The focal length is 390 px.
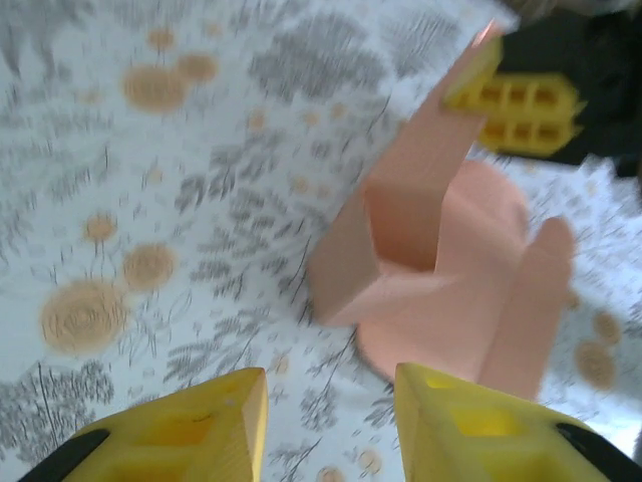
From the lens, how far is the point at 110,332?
8.32 inches

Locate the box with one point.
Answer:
(441, 302)

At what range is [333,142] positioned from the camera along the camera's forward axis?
0.322 m

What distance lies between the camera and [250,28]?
35.2cm

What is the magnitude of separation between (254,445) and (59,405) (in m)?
0.165

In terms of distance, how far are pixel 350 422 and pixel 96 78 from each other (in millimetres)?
291

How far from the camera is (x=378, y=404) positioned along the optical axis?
0.240 metres

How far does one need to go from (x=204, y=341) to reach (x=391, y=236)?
0.123 metres

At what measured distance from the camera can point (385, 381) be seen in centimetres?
24.8

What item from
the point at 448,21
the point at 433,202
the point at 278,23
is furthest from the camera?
the point at 448,21

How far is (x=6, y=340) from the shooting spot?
0.195m

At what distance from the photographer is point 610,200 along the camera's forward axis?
40.8 centimetres

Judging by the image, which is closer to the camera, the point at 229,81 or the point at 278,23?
the point at 229,81

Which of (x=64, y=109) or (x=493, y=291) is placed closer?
(x=64, y=109)

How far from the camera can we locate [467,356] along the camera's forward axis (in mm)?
273

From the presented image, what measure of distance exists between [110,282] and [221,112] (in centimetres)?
15.1

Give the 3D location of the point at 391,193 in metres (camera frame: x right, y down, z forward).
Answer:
(0.030, -0.021, 0.174)

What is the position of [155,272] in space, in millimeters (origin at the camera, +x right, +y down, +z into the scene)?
(-101, 19, 233)
